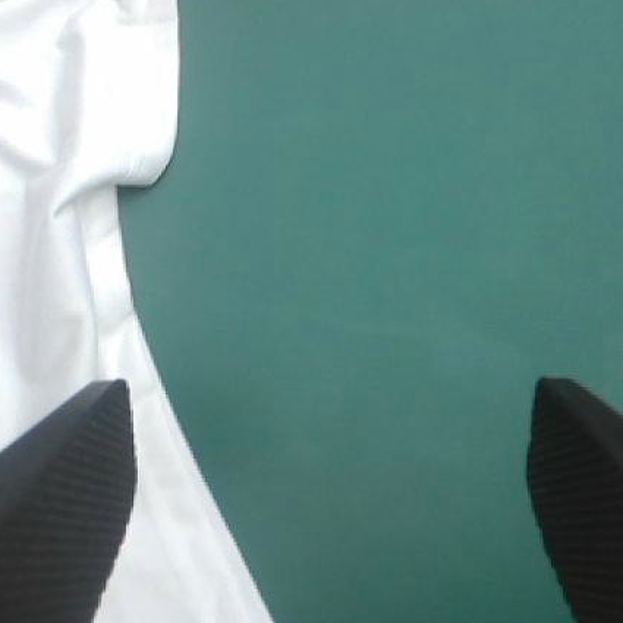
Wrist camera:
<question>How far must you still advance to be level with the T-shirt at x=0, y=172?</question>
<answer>22.2 centimeters</answer>
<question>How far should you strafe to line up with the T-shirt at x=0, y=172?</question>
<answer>14.9 centimeters left</answer>
